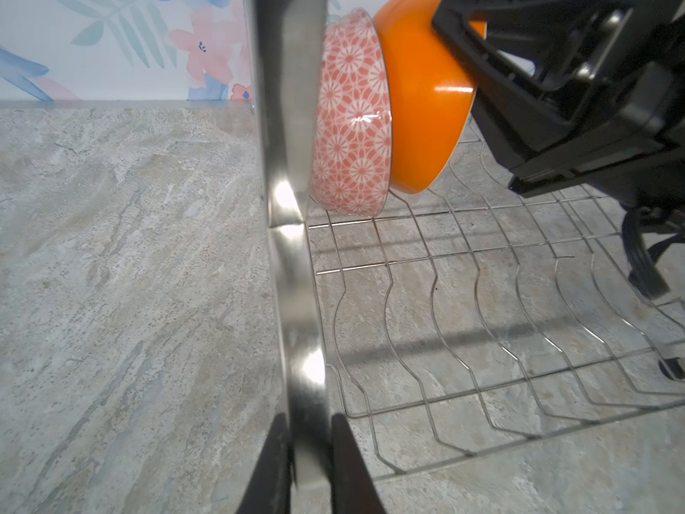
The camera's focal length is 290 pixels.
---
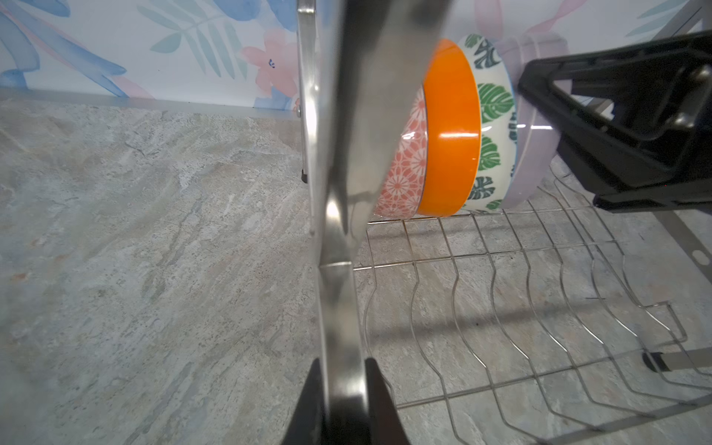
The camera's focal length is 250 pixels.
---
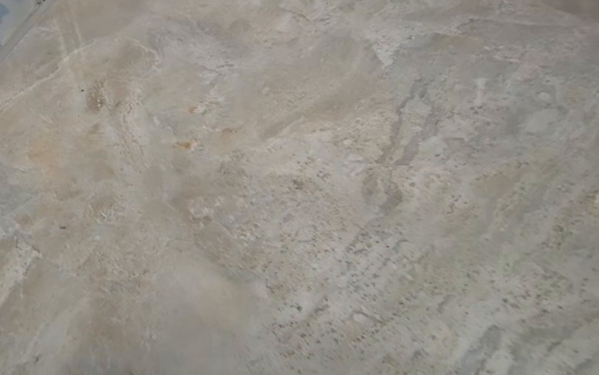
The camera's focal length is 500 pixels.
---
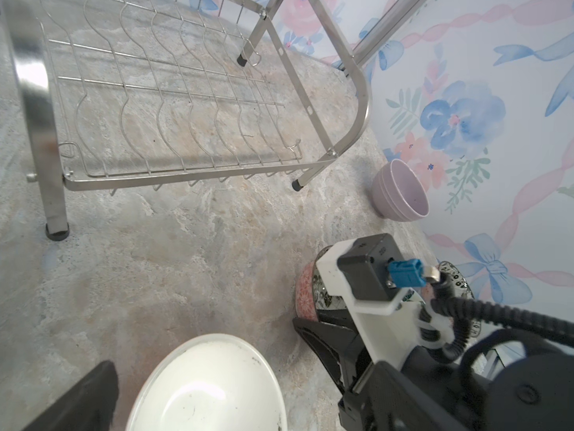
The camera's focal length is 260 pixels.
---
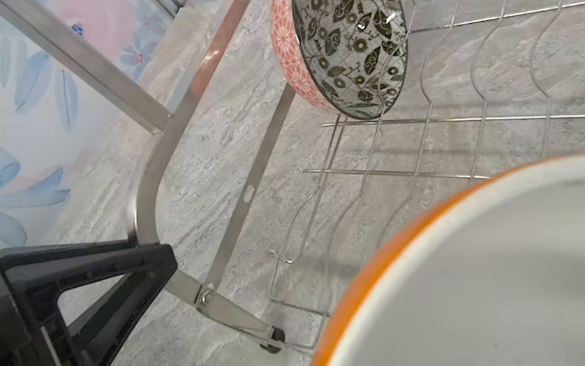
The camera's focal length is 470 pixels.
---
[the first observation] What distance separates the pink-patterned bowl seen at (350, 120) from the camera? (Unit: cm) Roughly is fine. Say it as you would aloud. fifteen centimetres
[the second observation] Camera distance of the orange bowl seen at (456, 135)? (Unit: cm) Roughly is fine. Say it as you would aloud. fourteen centimetres
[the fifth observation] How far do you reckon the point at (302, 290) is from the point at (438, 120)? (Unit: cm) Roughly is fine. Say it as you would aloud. fifteen centimetres
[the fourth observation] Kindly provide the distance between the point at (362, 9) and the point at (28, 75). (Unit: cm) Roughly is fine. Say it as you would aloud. seventy-three centimetres
